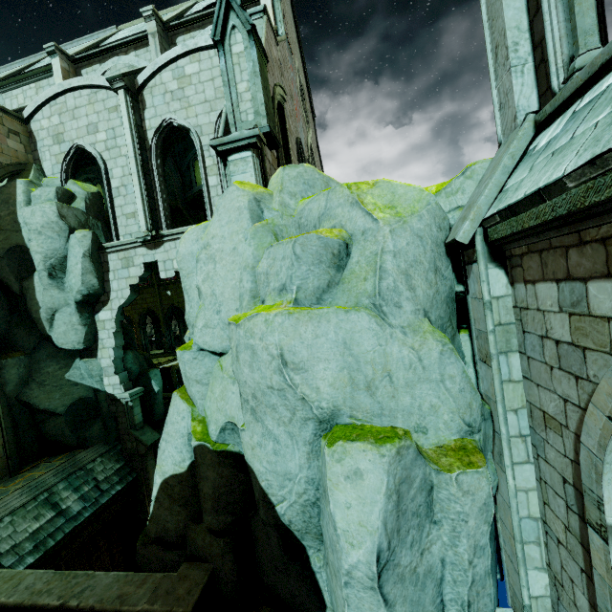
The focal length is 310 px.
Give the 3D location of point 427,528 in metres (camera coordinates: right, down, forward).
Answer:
(1.47, 2.69, 3.70)

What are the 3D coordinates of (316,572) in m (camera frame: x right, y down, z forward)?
(0.18, 4.31, 4.95)

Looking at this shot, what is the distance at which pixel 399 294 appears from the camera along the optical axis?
442 centimetres

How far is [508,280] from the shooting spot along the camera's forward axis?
4.21m

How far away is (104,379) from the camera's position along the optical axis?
13.6 m

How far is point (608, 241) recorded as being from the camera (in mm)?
2471

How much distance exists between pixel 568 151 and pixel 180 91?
47.1 feet

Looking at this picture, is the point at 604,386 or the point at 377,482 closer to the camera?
the point at 604,386

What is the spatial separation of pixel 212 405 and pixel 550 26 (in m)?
7.87

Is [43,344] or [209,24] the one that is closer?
[43,344]

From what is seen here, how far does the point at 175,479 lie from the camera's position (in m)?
6.97

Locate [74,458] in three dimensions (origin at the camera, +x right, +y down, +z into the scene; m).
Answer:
(-9.28, 6.10, 12.24)

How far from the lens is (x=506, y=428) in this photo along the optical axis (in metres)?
4.29

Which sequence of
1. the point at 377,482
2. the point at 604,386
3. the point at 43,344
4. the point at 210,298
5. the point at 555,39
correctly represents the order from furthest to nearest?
the point at 43,344 → the point at 210,298 → the point at 555,39 → the point at 377,482 → the point at 604,386

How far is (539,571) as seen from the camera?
4.36m

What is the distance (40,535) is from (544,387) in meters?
14.4

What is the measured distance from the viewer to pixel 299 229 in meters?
6.04

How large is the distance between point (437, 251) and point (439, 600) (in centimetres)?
454

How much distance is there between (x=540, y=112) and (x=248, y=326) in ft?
15.6

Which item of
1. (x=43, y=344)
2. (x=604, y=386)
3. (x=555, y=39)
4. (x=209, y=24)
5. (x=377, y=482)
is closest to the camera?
(x=604, y=386)

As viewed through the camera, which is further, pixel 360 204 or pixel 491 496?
pixel 360 204

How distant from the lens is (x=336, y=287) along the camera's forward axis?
4.83 m

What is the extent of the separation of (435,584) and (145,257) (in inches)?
533
